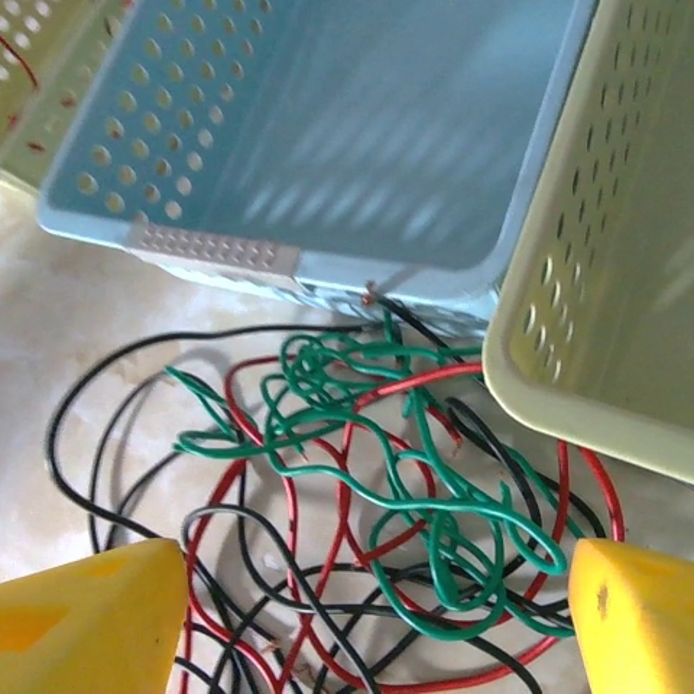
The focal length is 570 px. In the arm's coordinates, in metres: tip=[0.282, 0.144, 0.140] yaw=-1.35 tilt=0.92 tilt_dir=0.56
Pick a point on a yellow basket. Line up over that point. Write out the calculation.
Yellow basket: at (661, 336)
Going straight down, the gripper lands at: (511, 578)
Offset right in the image ≈ 0.061 m
Offset up in the image ≈ 0.081 m
Image right, in the arm's axes = (cos(yaw), sin(yaw)) = (cos(-1.35), sin(-1.35)) = (0.219, -0.976)
Image up, in the arm's axes = (-sin(yaw), cos(yaw)) = (0.976, 0.219)
Move = offset right · image right + offset up · image up = 0.061 · (0.219, -0.976) + 0.081 · (0.976, 0.219) = (0.092, -0.042) m
Goal = tip + move = (0.282, 0.144) + (0.092, -0.042) = (0.374, 0.102) m
Length of the move = √(0.092² + (-0.042)²) = 0.101 m
Lined up to begin with (within 0.02 m)? 0.101 ≥ 0.02, so no
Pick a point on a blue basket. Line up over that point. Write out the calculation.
Blue basket: at (302, 151)
Going straight down, the gripper lands at: (511, 578)
Offset right in the image ≈ -0.088 m
Offset up in the image ≈ 0.214 m
Image right, in the arm's axes = (cos(yaw), sin(yaw)) = (cos(-1.35), sin(-1.35)) = (0.219, -0.976)
Image up, in the arm's axes = (-sin(yaw), cos(yaw)) = (0.976, 0.219)
Move = offset right · image right + offset up · image up = -0.088 · (0.219, -0.976) + 0.214 · (0.976, 0.219) = (0.190, 0.133) m
Goal = tip + move = (0.282, 0.144) + (0.190, 0.133) = (0.472, 0.277) m
Length of the move = √(0.190² + 0.133²) = 0.232 m
Lined up to begin with (within 0.02 m)? 0.232 ≥ 0.02, so no
